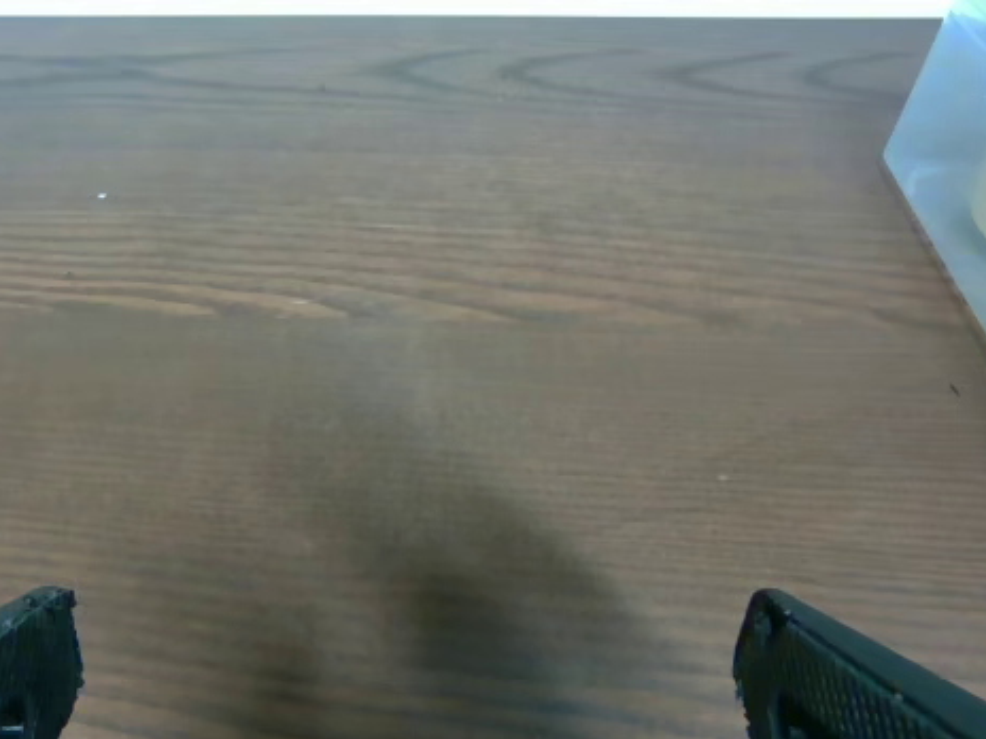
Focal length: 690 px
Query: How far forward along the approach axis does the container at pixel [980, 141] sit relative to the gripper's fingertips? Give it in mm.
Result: Approximately 275 mm.
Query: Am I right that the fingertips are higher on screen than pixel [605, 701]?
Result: Yes.
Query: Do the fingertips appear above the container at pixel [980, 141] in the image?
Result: No.
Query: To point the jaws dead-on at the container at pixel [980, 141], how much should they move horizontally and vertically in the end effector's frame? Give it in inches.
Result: 11.0 in right / 1.3 in up.
